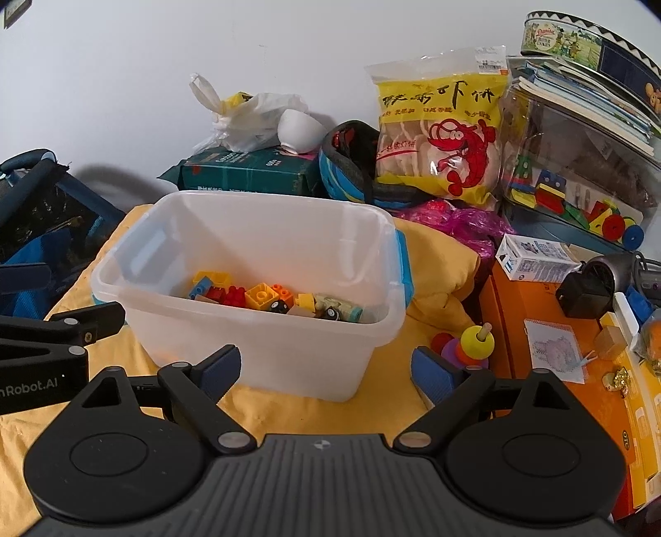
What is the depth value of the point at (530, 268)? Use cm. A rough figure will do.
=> 30
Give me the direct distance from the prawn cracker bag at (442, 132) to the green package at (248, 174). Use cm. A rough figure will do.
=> 34
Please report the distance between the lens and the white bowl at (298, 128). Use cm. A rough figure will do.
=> 52
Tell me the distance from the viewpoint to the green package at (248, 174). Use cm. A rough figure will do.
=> 52
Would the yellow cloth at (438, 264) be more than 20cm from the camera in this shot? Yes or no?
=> Yes.
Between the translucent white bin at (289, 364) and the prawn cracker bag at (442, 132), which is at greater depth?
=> prawn cracker bag
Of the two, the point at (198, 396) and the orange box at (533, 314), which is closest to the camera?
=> point at (198, 396)
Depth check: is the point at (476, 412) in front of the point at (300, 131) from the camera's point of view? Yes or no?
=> Yes.
